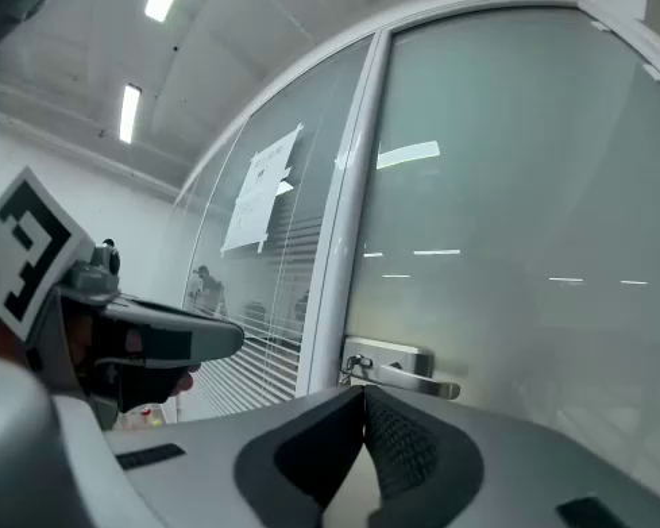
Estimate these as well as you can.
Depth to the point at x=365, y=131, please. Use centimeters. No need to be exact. 48
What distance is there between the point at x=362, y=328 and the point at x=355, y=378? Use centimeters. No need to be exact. 9
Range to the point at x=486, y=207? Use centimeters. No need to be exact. 28
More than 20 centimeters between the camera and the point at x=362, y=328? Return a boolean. True
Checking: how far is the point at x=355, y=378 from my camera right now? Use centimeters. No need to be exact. 33
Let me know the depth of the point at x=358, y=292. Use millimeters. 396
